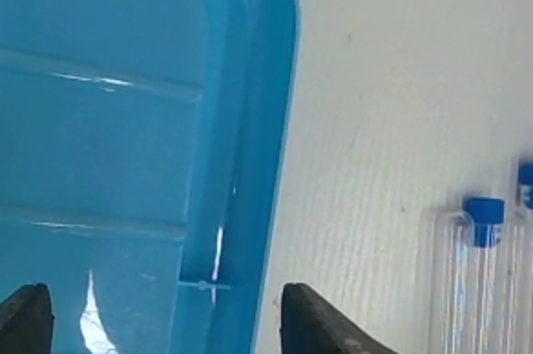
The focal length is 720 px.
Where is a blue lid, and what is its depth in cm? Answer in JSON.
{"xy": [484, 210], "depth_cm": 25.4}
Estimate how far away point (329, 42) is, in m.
0.23
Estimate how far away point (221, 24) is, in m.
0.22
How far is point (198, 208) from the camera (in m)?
0.22
